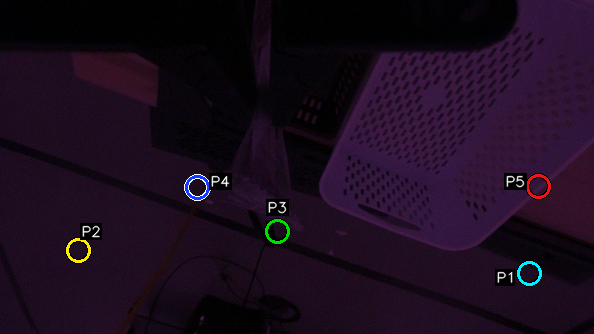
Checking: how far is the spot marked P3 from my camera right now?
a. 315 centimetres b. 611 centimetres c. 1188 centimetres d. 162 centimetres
d.

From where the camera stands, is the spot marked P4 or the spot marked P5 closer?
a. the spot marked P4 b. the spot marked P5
b.

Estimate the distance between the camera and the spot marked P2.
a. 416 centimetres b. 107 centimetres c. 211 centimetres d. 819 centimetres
c.

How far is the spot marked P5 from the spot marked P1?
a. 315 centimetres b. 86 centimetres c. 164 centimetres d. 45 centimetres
c.

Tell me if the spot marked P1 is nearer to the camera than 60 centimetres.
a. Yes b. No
b.

